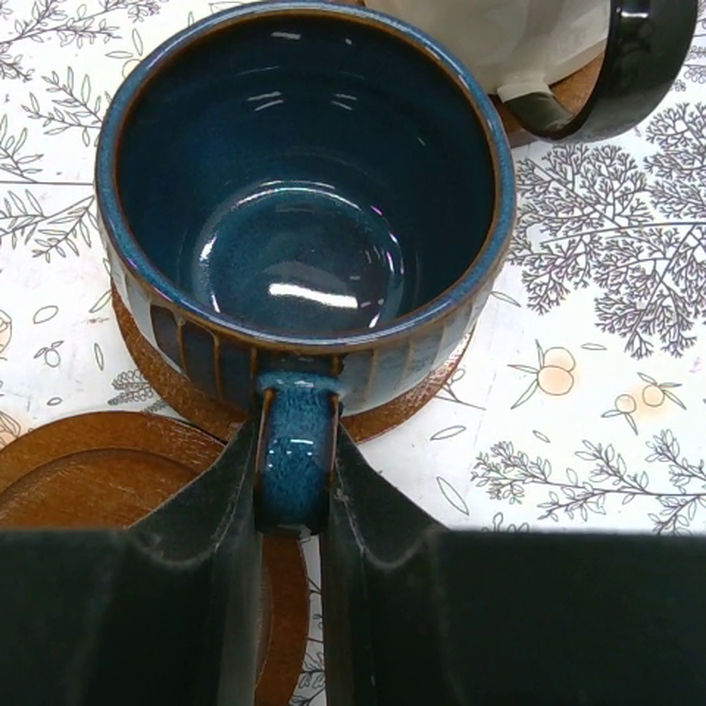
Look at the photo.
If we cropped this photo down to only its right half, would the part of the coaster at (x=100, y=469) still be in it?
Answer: No.
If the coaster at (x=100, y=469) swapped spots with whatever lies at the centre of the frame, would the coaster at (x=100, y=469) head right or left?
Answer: Right.
